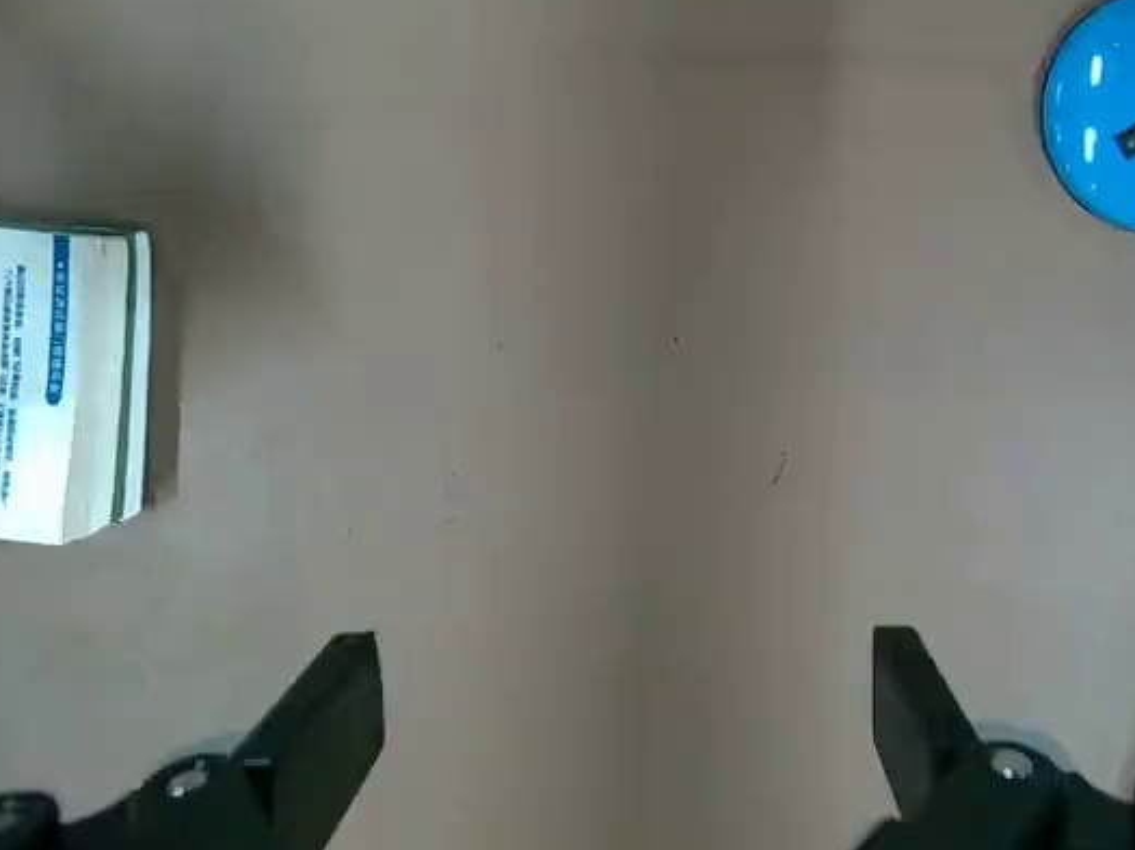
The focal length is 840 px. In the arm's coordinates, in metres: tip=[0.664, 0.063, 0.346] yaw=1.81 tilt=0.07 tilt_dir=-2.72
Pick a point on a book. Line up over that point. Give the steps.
Book: pixel (68, 288)
Where the gripper would land: (675, 407)
Offset right in the image ≈ -0.322 m
Offset up in the image ≈ 0.073 m
Image right, in the arm's axes = (cos(yaw), sin(yaw)) = (cos(1.81), sin(1.81)) = (-0.237, 0.972)
Image up, in the arm's axes = (-sin(yaw), cos(yaw)) = (-0.972, -0.237)
Move = offset right · image right + offset up · image up = -0.322 · (-0.237, 0.972) + 0.073 · (-0.972, -0.237) = (0.005, -0.330) m
New position = tip + move = (0.664, 0.063) + (0.005, -0.330) = (0.669, -0.267) m
Distance to move = √(0.005² + (-0.330)²) = 0.330 m
Already lined up (within 0.02 m)? 0.330 ≥ 0.02, so no
